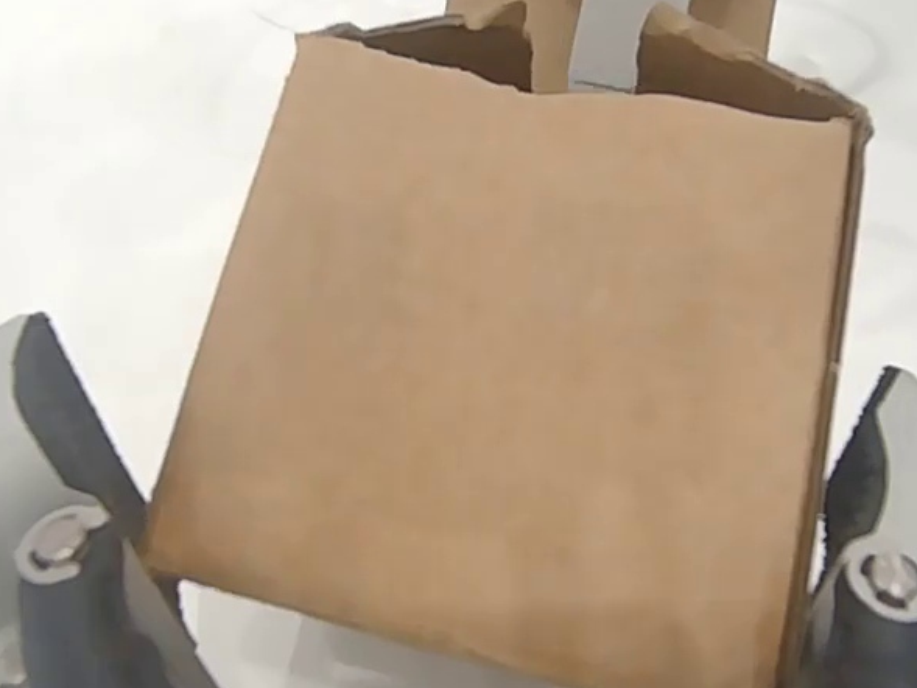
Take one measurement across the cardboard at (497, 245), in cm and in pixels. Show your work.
Actual size: about 8.5 cm
Opposite edges: (256, 177), (838, 342)
Size in the image = sqrt((838 - 256)^2 + (342 - 177)^2) = 605 px
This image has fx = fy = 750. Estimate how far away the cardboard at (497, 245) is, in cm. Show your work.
Distance from the camera = focal length * actual size / size in the image = 750 * 8.5 / 605 = 10.5 cm
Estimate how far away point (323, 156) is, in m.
0.109
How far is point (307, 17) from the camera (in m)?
0.288
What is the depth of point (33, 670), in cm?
6.9
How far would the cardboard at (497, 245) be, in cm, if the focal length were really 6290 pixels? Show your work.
Distance from the camera = focal length * actual size / size in the image = 6290 * 8.5 / 605 = 88.4 cm
